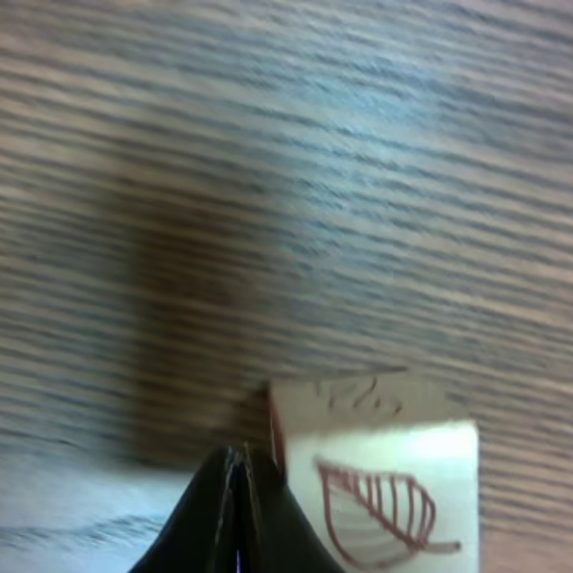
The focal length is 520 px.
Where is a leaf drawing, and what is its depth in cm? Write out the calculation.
Location: (379, 506)
Endpoints: (325, 520), (428, 495)
Apparent size = √((428 − 325)² + (520 − 495)²) = 106 px
Real size ≈ 1.7 cm
Distance from the camera = focal length × real size / apparent size = 520 × 1.7 / 106 = 8.3 cm
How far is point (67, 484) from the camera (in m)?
0.110
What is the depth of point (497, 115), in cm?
10.3
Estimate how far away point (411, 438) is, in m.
0.084
